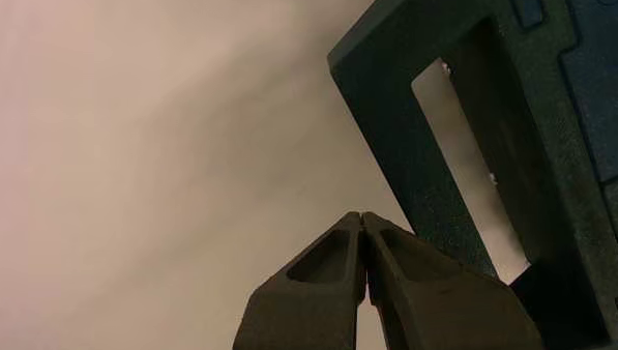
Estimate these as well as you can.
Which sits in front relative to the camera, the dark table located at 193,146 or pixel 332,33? not visible
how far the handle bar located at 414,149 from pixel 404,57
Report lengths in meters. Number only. 0.024
